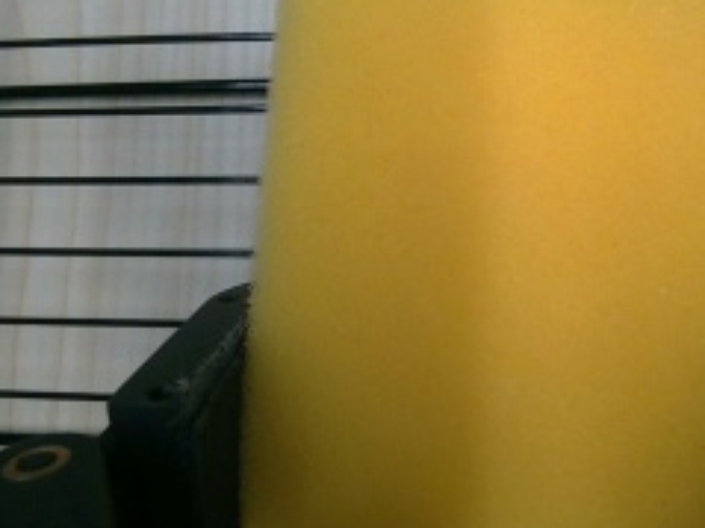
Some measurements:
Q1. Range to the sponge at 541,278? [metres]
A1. 0.069

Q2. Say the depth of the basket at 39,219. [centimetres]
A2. 21.0

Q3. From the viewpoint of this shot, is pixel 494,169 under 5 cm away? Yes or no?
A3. No.

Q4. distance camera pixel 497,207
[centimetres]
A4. 6.9

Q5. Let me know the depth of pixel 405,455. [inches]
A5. 2.8

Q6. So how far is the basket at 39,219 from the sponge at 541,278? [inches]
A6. 7.2

